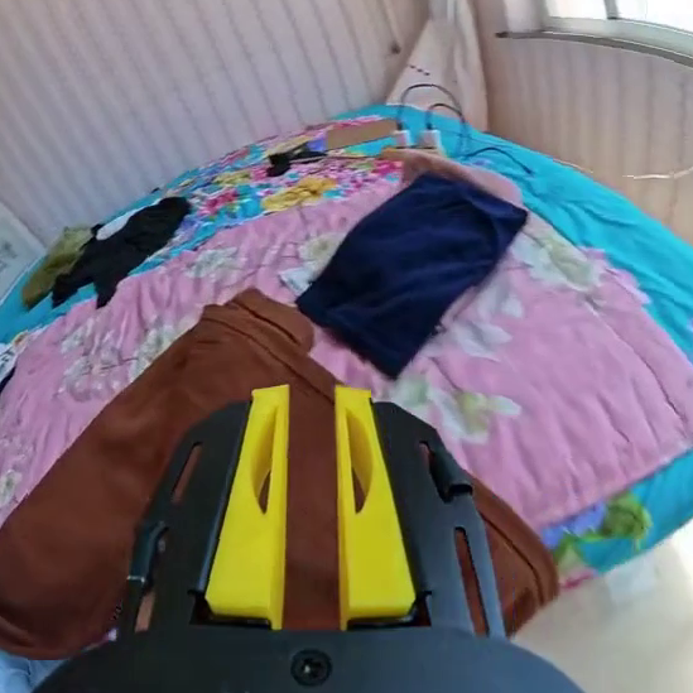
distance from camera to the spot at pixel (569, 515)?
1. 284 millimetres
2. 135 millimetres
1
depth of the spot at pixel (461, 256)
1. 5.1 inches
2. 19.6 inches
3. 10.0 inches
2
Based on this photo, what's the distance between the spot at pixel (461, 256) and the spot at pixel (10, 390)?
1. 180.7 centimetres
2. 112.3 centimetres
2
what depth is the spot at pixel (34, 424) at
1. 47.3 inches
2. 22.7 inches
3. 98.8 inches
2
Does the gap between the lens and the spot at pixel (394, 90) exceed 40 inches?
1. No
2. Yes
2
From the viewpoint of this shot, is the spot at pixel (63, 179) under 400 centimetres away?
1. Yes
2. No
1
